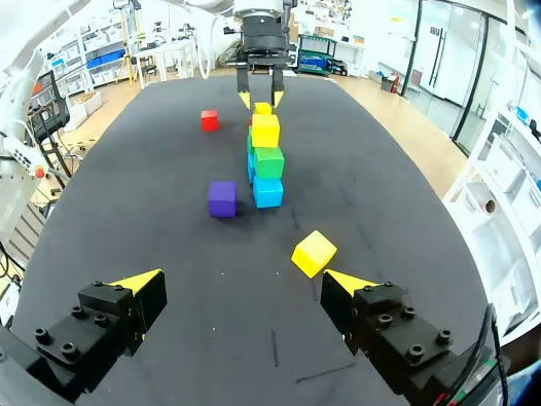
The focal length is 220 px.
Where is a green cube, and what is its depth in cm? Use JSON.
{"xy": [268, 158], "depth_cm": 24.1}
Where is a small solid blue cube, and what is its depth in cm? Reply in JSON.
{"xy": [268, 189], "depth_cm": 25.0}
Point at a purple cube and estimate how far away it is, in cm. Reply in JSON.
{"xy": [222, 193], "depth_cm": 24.2}
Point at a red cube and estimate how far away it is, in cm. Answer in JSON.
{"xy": [209, 116], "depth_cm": 37.7}
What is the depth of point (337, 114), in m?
0.48
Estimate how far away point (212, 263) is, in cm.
21.5
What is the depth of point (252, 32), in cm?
29.1
